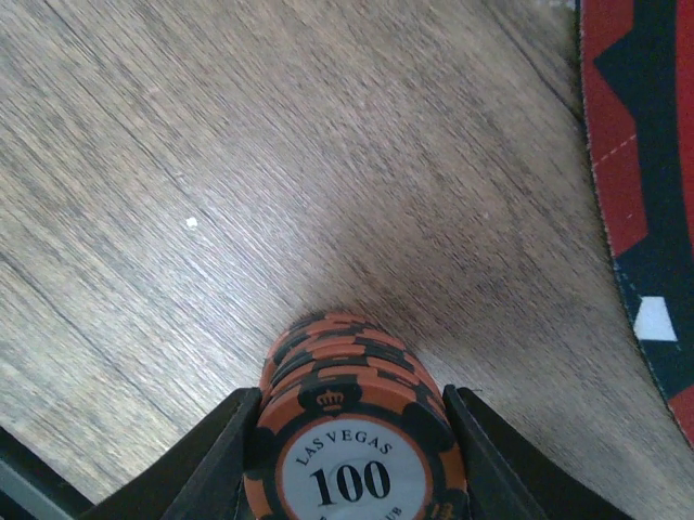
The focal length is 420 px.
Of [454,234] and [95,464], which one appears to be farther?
[95,464]

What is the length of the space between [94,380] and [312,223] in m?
0.08

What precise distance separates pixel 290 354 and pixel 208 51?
77mm

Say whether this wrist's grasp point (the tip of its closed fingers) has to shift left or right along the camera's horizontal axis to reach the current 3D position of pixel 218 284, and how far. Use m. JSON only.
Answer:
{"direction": "left", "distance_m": 0.036}

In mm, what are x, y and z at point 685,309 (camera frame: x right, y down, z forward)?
(87, 13, 107)

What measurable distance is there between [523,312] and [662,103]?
0.06 m

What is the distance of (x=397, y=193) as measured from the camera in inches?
4.28

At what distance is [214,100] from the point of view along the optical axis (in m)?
0.11

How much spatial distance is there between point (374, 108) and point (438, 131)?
0.02 m

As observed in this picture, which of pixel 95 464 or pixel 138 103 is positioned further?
pixel 95 464

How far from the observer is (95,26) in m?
0.10

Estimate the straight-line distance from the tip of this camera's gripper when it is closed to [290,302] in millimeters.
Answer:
35

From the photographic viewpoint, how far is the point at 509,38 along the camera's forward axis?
0.10m

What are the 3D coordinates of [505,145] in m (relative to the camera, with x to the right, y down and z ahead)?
(0.040, -0.028, 0.105)

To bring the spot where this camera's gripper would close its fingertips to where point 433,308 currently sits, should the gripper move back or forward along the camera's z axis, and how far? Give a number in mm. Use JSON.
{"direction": "forward", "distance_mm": 19}

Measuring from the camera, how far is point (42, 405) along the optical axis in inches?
5.00

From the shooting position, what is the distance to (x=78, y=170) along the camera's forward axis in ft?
0.37

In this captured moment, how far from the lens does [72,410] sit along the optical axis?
12.7 centimetres

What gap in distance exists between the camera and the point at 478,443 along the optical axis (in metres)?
0.07

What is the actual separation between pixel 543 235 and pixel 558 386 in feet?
0.14

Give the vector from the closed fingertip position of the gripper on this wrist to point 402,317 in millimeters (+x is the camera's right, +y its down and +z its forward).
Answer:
(14, -19, 20)

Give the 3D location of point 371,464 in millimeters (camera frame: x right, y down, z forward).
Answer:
(5, 38, 78)

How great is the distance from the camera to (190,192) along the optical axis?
112 millimetres

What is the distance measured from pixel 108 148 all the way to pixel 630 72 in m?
0.13
